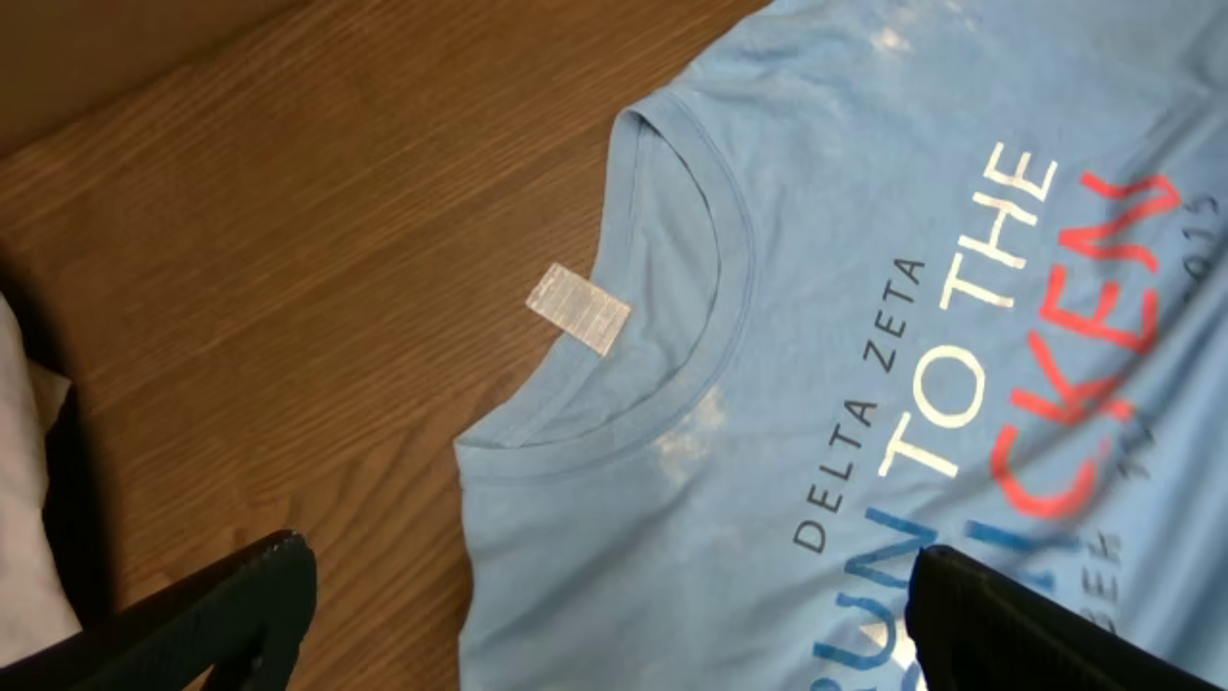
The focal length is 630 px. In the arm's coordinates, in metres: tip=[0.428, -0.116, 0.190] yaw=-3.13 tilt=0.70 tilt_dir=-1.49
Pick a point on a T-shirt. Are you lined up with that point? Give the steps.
T-shirt: at (910, 371)
Going straight down, the gripper lands at: (638, 524)
Offset right in the picture ≈ 0.129 m
Offset up in the picture ≈ 0.071 m
Picture right, in the arm's axes = (cos(yaw), sin(yaw)) = (cos(-3.13), sin(-3.13)) = (-1.000, -0.012)
Picture up, in the arm's axes = (-sin(yaw), cos(yaw)) = (0.012, -1.000)
Move = offset right × picture right + offset up × picture up = 0.129 × (-1.000, -0.012) + 0.071 × (0.012, -1.000) = (-0.128, -0.073) m
New position = tip + move = (0.428, -0.116) + (-0.128, -0.073) = (0.300, -0.189) m
Distance to move = √((-0.128)² + (-0.073)²) = 0.147 m
Lined up (within 0.02 m)? 0.147 ≥ 0.02, so no
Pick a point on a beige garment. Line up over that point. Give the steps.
Beige garment: at (35, 613)
Going straight down, the gripper lands at: (638, 524)
Offset right in the picture ≈ -0.237 m
Offset up in the picture ≈ -0.034 m
Picture right, in the arm's axes = (cos(yaw), sin(yaw)) = (cos(-3.13), sin(-3.13)) = (-1.000, -0.012)
Picture up, in the arm's axes = (-sin(yaw), cos(yaw)) = (0.012, -1.000)
Move = offset right × picture right + offset up × picture up = -0.237 × (-1.000, -0.012) + (-0.034) × (0.012, -1.000) = (0.237, 0.037) m
New position = tip + move = (0.428, -0.116) + (0.237, 0.037) = (0.665, -0.079) m
Distance to move = √(0.237² + 0.037²) = 0.240 m
Lined up before moving (within 0.02 m)? 0.240 ≥ 0.02, so no
